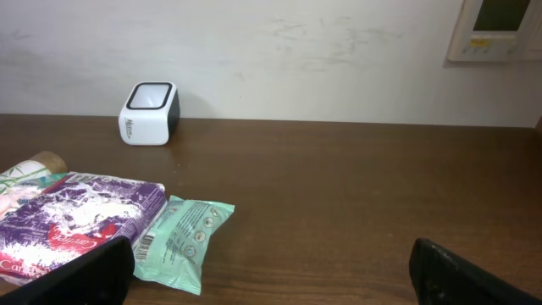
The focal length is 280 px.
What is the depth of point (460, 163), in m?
0.474
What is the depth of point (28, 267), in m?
0.237
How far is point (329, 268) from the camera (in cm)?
29.1
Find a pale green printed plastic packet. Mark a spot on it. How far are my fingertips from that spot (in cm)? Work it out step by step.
Where the fingertips would meet: at (267, 252), depth ≈ 9.5 cm
Pale green printed plastic packet: at (170, 251), depth ≈ 25.6 cm
Ahead = object depth - fingertip depth = 25.6 - 9.5 = 16.1 cm
Right of the fingertips ≈ -9.1 cm
Down from the fingertips ≈ 5.8 cm
Distance = sqrt(ahead^2 + right^2 + down^2) = sqrt(16.1^2 + (-9.1)^2 + 5.8^2) = 19.4 cm
